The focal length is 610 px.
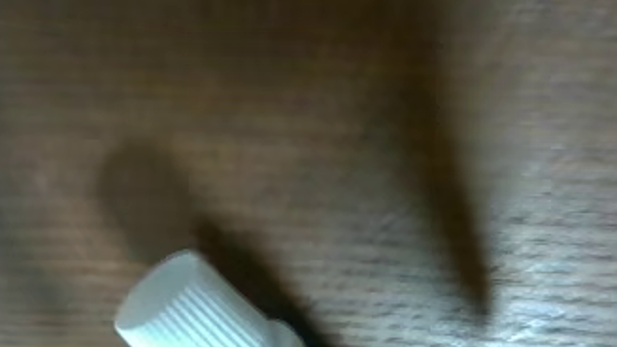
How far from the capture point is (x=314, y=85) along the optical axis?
0.09 meters

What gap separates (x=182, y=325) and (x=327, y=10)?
0.162 feet

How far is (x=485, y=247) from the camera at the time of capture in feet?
0.34

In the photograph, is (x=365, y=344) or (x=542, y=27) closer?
(x=542, y=27)

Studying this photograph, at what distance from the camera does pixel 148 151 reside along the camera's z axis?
0.317 ft

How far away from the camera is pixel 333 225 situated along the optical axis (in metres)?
0.10

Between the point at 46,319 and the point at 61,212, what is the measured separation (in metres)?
0.02

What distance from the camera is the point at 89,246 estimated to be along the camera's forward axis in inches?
4.05

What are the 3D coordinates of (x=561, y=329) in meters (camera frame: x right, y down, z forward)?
(0.046, 0.028, 0.108)

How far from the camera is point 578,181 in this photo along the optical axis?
98 millimetres

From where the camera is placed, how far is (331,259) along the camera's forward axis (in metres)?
0.10

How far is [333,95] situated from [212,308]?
0.04 m

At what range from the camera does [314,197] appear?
3.90 inches

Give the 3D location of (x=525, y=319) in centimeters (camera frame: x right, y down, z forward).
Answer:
(3.9, 2.6, 10.7)

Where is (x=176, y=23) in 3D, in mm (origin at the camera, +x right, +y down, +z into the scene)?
(-19, -21, 89)

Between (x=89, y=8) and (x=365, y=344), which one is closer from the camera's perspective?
(x=89, y=8)

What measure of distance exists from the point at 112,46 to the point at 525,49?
0.06 meters

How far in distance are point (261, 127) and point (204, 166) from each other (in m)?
0.01

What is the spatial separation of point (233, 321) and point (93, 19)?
0.05m

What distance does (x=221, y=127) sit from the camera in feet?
0.31
